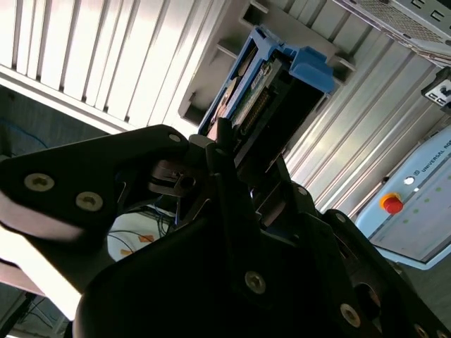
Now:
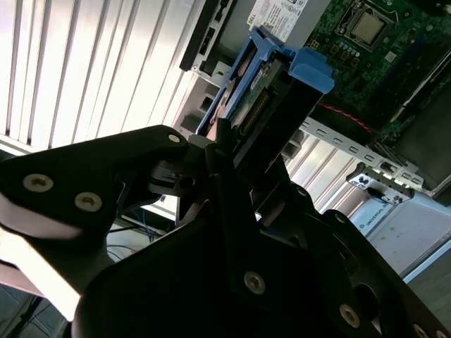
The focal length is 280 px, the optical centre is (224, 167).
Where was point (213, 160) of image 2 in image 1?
on the gripper
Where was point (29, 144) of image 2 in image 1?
[38, 80]
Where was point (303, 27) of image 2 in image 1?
out of view
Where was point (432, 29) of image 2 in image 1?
out of view
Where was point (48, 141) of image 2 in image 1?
[61, 76]
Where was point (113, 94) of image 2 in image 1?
[137, 12]
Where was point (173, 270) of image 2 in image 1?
on the gripper
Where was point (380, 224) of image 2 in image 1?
[437, 171]
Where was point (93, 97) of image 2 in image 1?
[114, 17]
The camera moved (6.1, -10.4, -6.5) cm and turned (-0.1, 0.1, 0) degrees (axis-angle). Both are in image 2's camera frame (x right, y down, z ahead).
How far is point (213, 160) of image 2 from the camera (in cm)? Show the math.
Match in image 1: it moves with the camera, so can't triangulate
Depth: about 10.8 cm
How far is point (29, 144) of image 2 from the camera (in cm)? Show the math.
Match in image 1: (38, 80)
Lens distortion: small
With the camera's turn undone = (38, 80) rotated by (0.1, -0.1, 0) degrees = (37, 79)
Shift in y = 79 - 144 = -65 px
Pixels from centre = 79 - 167 = -88 px
Depth = (focal length * move down - pixels from centre * move ahead) / shift = (280 * (-10.4) - (-88) * (-6.5)) / (-65) = (-2912 - 572) / (-65) = -3484 / (-65) = 53.6 cm
